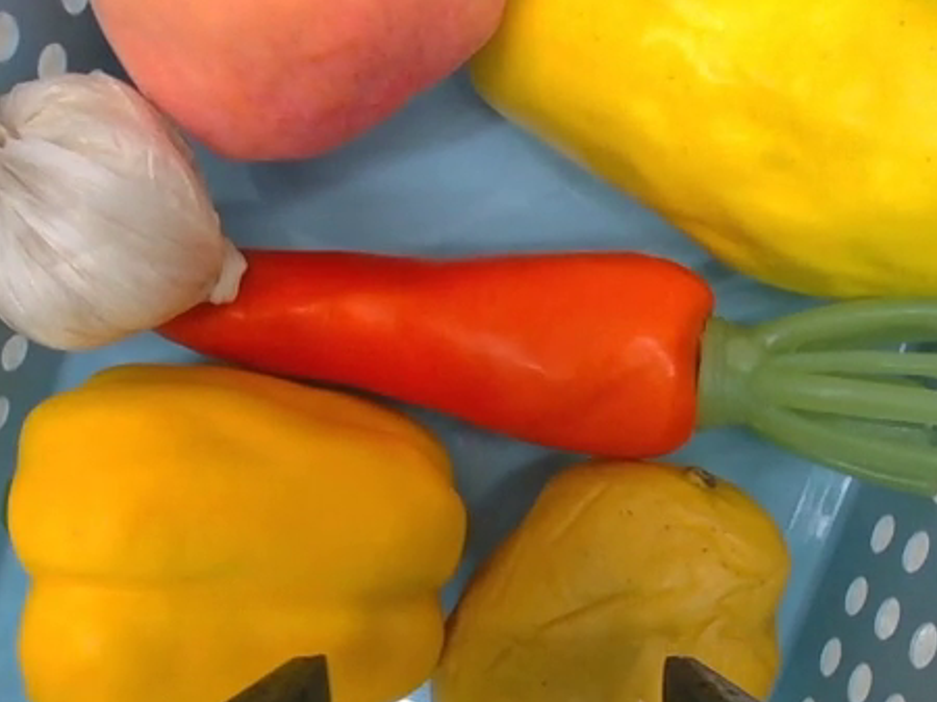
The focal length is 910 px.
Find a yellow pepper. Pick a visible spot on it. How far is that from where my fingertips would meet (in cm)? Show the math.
Where the fingertips would meet: pixel (492, 680), depth ≈ 14.6 cm
Yellow pepper: pixel (236, 513), depth ≈ 15.5 cm
Forward = object depth - fingertip depth = 15.5 - 14.6 = 0.9 cm
Right of the fingertips ≈ -4.4 cm
Down from the fingertips ≈ -2.6 cm
Total distance = sqrt(forward^2 + right^2 + down^2) = sqrt(0.9^2 + (-4.4)^2 + (-2.6)^2) = 5.2 cm
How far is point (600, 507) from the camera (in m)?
0.170
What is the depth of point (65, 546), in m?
0.151
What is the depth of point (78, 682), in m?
0.156
